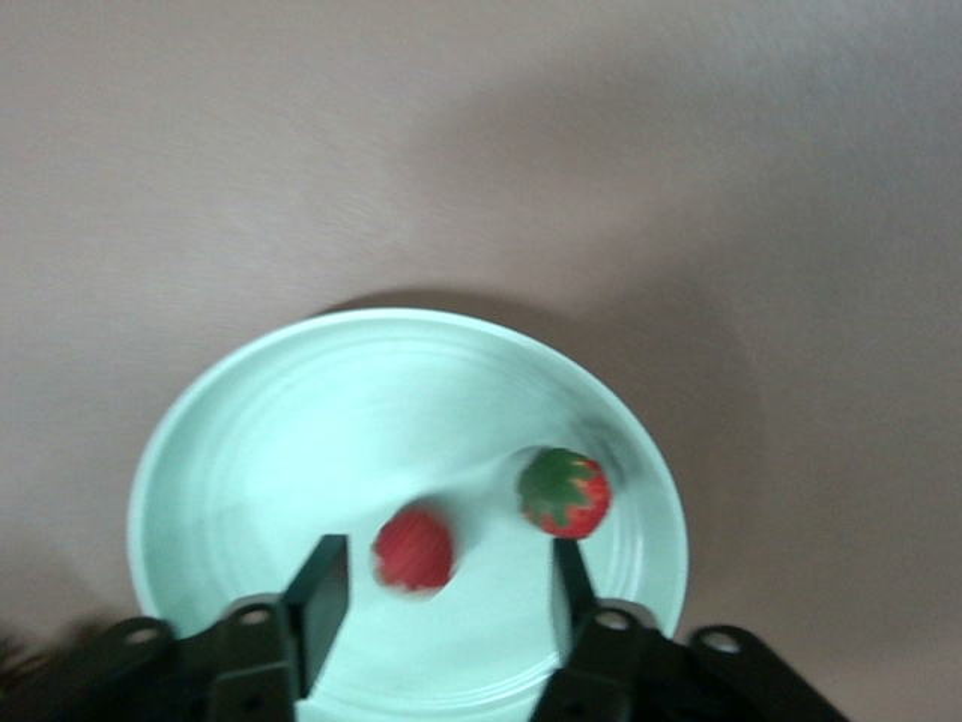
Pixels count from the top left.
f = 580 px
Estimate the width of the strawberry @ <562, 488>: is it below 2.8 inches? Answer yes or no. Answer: Yes.
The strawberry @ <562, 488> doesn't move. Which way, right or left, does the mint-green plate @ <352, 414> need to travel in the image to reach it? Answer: Right.
